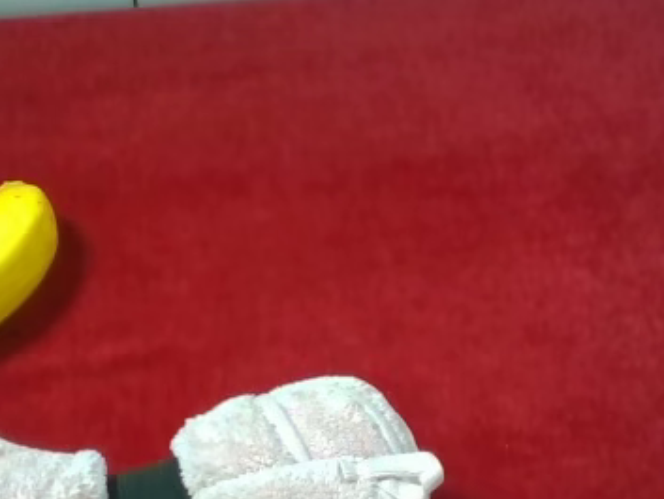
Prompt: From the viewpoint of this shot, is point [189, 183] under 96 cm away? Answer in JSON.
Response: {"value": true}

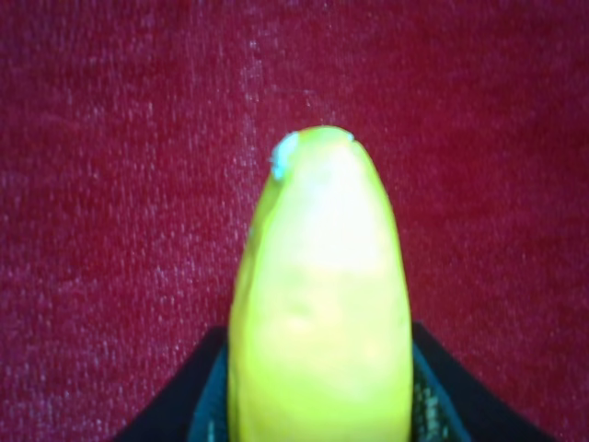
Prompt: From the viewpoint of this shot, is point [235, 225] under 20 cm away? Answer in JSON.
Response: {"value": true}

